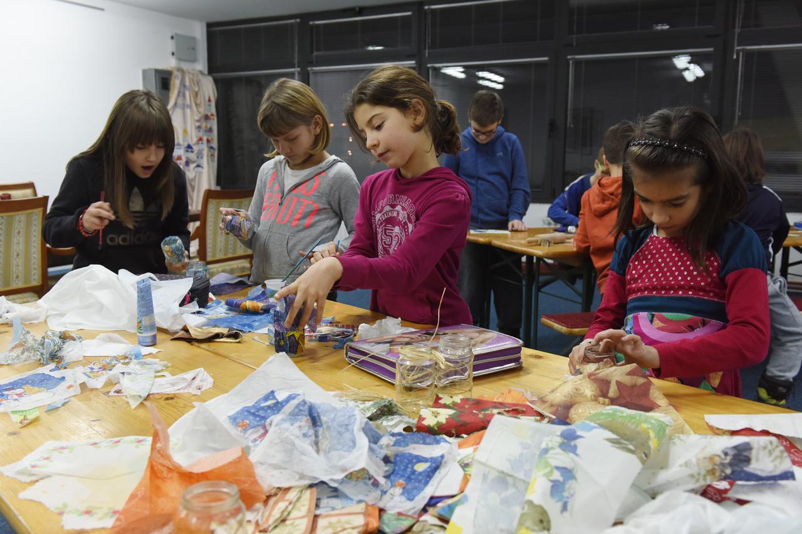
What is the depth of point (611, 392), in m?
1.073
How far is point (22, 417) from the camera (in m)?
1.110
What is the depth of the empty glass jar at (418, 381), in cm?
117.9
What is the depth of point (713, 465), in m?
0.746
